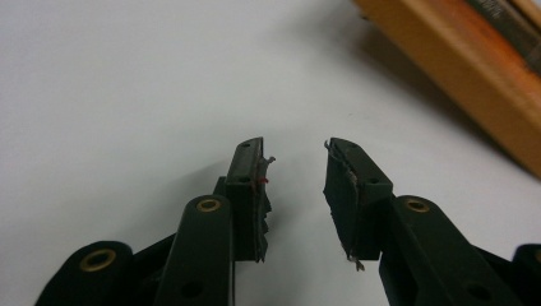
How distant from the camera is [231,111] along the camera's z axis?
15.2 centimetres

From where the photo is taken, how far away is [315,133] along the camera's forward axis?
15.5 cm

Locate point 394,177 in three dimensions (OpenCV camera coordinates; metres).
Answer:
(0.067, 0.013, 0.149)

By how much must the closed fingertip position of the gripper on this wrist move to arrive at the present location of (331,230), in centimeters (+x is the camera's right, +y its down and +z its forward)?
(1.8, 3.4, 1.6)

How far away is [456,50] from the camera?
13.6cm

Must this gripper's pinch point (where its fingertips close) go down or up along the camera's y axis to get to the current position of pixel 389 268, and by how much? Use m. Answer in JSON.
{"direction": "down", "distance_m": 0.028}

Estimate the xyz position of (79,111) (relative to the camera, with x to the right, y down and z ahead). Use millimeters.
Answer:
(-95, -21, 137)

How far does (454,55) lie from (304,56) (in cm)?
8.6

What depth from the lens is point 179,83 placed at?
0.156 m

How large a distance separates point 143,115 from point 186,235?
0.330 feet

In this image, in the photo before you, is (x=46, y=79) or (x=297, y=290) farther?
(x=46, y=79)

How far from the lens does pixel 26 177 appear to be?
117 millimetres

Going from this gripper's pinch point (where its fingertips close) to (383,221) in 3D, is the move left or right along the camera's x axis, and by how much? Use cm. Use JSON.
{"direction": "right", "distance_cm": 2.1}

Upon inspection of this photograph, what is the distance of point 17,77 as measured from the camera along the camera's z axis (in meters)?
0.140

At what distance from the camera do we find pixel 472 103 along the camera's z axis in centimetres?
15.0

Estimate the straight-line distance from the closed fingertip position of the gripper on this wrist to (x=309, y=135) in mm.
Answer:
45

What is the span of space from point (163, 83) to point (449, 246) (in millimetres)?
149

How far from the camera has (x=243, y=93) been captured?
0.524ft

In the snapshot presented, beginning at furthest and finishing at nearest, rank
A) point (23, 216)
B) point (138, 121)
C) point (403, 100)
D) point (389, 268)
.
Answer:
point (403, 100) > point (138, 121) > point (23, 216) > point (389, 268)

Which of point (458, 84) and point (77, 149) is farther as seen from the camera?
point (458, 84)

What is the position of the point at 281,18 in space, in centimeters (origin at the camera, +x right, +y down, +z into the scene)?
(0.8, -9.8, 20.0)

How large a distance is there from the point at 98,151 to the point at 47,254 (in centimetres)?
4.6

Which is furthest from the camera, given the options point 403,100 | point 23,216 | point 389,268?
point 403,100

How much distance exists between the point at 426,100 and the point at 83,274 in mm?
202

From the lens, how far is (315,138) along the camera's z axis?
0.153 meters

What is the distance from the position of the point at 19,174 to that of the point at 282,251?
0.384 feet

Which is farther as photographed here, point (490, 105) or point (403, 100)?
point (403, 100)
